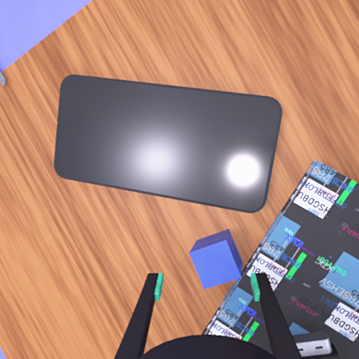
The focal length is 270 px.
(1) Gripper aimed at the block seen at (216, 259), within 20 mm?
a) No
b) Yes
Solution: b
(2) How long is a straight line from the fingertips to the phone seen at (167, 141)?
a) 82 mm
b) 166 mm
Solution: a
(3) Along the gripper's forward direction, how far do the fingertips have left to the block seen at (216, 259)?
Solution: 7 mm
